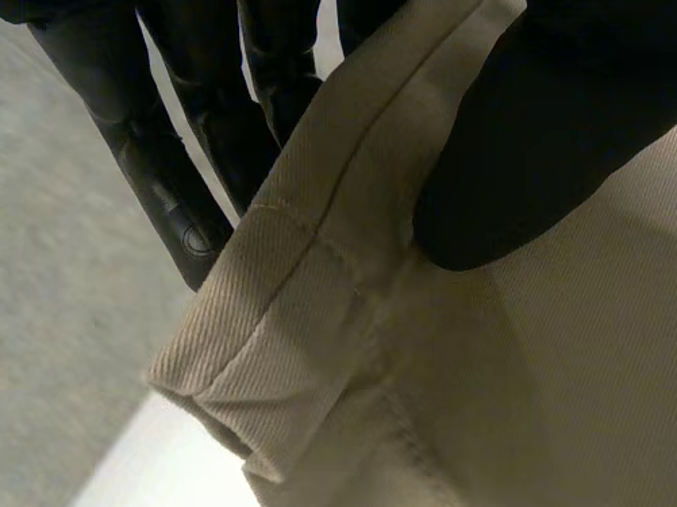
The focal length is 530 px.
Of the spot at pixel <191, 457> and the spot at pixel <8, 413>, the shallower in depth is the spot at pixel <191, 457>.
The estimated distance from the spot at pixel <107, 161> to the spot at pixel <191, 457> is 359 mm.
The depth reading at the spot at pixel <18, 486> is 585 mm.
